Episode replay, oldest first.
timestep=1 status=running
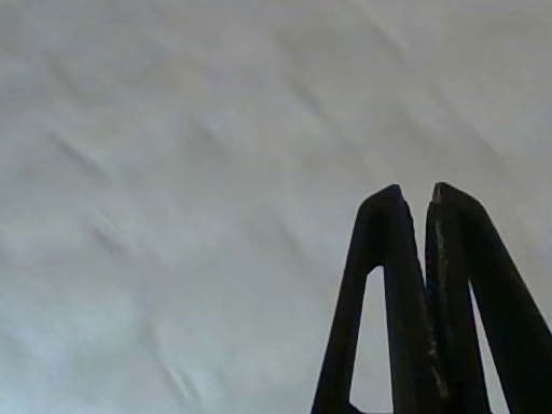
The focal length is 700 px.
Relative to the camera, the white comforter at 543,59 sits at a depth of 63 centimetres.
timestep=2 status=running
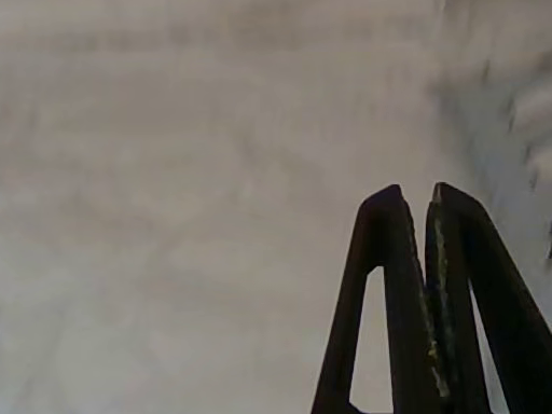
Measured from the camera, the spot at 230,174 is 89 centimetres away.
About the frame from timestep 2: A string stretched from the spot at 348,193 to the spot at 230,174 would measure 16 centimetres.
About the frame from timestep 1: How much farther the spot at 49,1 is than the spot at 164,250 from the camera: 44 centimetres.
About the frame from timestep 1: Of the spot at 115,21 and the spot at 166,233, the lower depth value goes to the spot at 166,233.
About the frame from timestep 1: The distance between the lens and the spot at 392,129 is 72 centimetres.
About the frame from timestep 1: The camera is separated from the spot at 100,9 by 119 centimetres.
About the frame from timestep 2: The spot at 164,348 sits 66 centimetres from the camera.
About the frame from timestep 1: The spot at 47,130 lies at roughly 115 centimetres from the camera.
